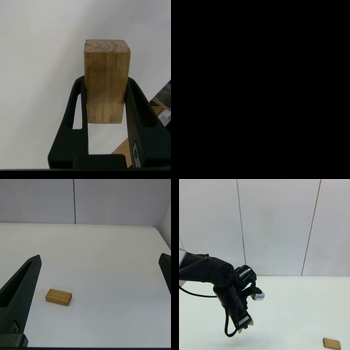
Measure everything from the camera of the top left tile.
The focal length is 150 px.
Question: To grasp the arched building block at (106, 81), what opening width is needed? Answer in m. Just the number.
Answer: 0.028

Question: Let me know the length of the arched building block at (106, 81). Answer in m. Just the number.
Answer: 0.064

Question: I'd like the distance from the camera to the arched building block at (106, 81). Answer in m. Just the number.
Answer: 0.102

